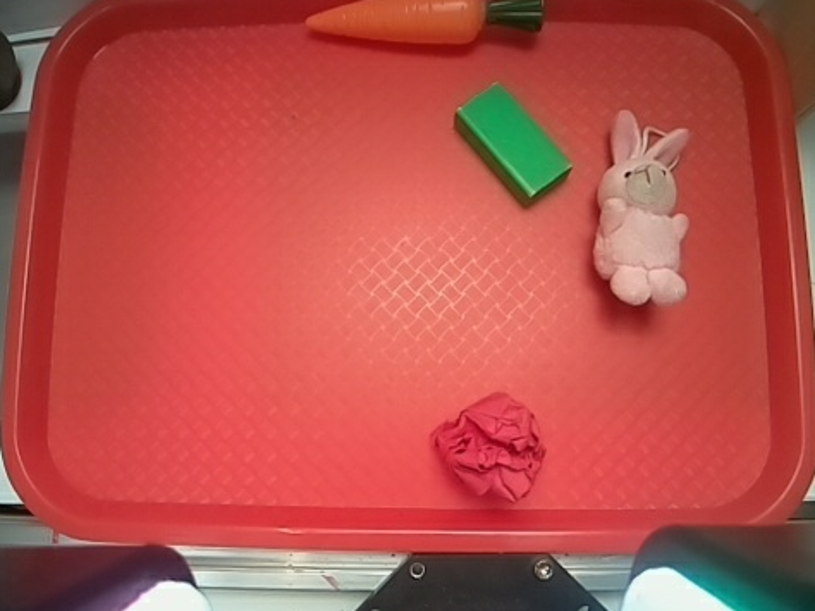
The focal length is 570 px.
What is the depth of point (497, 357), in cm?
31.3
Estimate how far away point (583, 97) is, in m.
0.32
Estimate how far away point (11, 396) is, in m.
0.30
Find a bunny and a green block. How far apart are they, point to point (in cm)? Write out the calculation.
Bunny: at (637, 252), depth ≈ 28.8 cm
Green block: at (499, 128), depth ≈ 31.1 cm
Offset across the image ≈ 9.9 cm
Depth offset = 31.1 − 28.8 = 2.3 cm
Total distance = √(offset across the image² + depth offset²) = √(9.9² + 2.3²) = 10.2 cm
